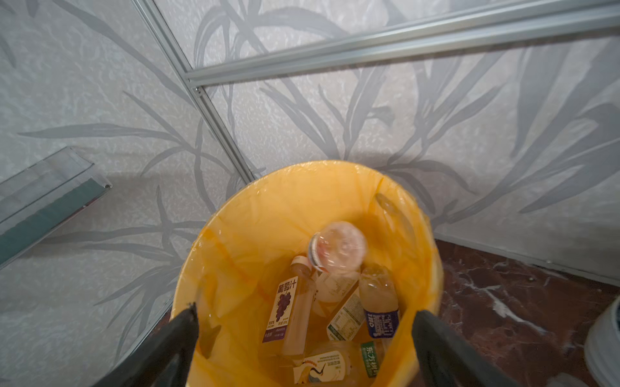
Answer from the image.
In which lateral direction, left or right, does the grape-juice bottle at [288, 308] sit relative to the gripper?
left

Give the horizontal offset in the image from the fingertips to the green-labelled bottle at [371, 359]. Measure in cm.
9.9 cm to the right

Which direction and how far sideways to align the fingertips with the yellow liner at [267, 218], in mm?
51 mm to the left

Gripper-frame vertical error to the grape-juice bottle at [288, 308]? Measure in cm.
19.8 cm down

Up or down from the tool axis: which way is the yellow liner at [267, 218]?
down

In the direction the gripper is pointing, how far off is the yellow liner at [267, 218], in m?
approximately 0.234 m

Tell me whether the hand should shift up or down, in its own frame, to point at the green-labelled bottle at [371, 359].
down

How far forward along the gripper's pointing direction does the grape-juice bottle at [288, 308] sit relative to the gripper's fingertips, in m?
approximately 0.157 m

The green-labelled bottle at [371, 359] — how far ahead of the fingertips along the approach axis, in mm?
approximately 111 mm

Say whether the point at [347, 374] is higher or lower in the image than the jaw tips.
lower

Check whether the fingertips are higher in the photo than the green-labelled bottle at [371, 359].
yes

